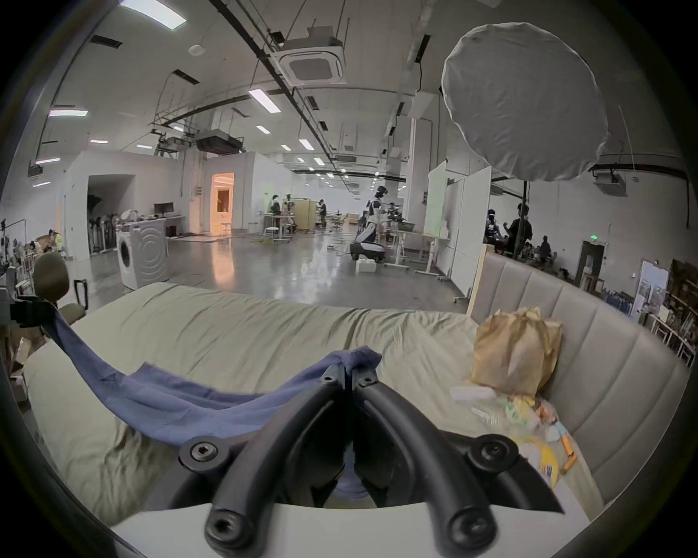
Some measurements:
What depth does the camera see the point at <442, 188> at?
3.31 m
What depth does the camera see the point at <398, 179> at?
6.79 m
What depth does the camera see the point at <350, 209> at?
7.34 m
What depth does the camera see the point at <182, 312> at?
0.71 m
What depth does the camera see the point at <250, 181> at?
6.04 m
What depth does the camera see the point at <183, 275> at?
2.50 m
